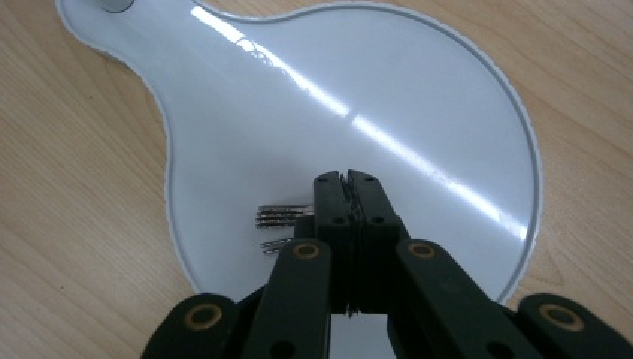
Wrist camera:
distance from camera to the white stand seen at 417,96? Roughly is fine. Around 15 cm.
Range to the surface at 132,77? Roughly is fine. The depth is 16 cm.
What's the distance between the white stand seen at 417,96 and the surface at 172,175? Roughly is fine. About 12 cm apart.
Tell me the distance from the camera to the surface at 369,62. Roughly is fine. It's 15 cm away.
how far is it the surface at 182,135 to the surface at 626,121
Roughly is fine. Somewhere around 21 cm.
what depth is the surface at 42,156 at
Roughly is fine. Looks like 17 cm.
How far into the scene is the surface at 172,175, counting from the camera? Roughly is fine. 15 cm from the camera.
